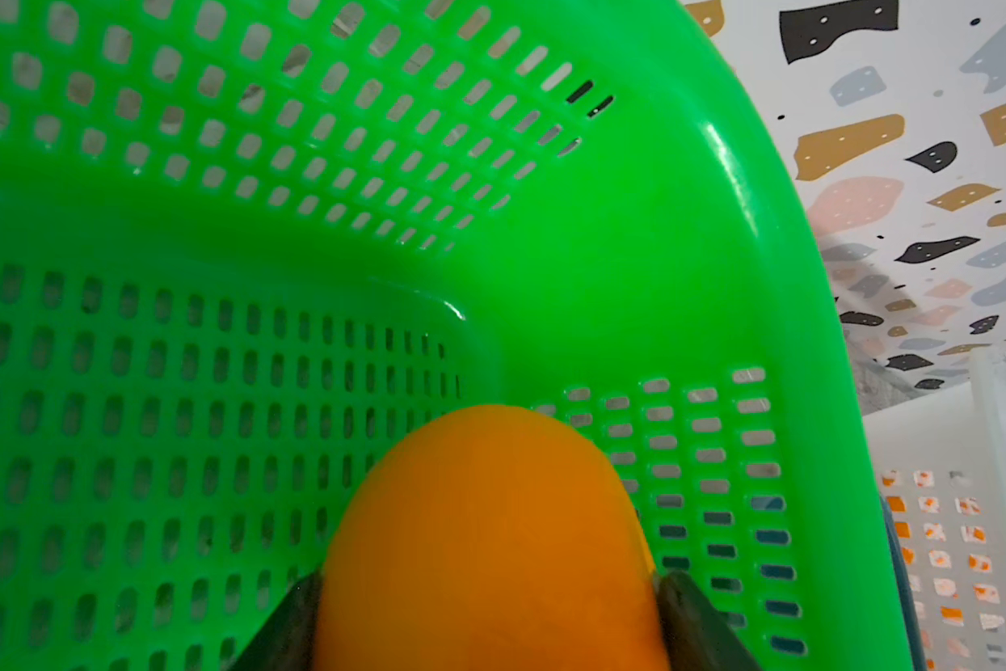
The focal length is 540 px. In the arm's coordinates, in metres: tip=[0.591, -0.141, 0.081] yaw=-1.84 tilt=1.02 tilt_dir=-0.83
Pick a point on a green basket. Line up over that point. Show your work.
Green basket: pixel (686, 230)
Where the gripper would land: (486, 604)
Offset right in the image: about 0.038 m
Offset up in the image: about 0.071 m
Image right, in the arm's axes = (cos(yaw), sin(yaw)) = (cos(-1.84), sin(-1.84)) = (-0.266, -0.964)
Image up, in the arm's axes = (-sin(yaw), cos(yaw)) = (0.964, -0.266)
Move = offset right * image right + offset up * image up = 0.038 * (-0.266, -0.964) + 0.071 * (0.964, -0.266) = (0.058, -0.056) m
Goal = tip + move = (0.591, -0.141) + (0.058, -0.056) = (0.649, -0.197) m
Length of the move = sqrt(0.058^2 + (-0.056)^2) = 0.081 m
Lined up to begin with (within 0.02 m)? 0.081 >= 0.02, so no
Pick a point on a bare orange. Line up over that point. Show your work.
Bare orange: pixel (492, 582)
Where the gripper would land: (486, 604)
Offset right in the image: about -0.014 m
Offset up in the image: about 0.006 m
Image right, in the arm's axes = (cos(yaw), sin(yaw)) = (cos(-1.84), sin(-1.84)) = (-0.266, -0.964)
Image up, in the arm's axes = (-sin(yaw), cos(yaw)) = (0.964, -0.266)
Move = offset right * image right + offset up * image up = -0.014 * (-0.266, -0.964) + 0.006 * (0.964, -0.266) = (0.010, 0.012) m
Goal = tip + move = (0.591, -0.141) + (0.010, 0.012) = (0.601, -0.129) m
Length of the move = sqrt(0.010^2 + 0.012^2) = 0.016 m
Lined up to begin with (within 0.02 m)? 0.016 < 0.02, so yes
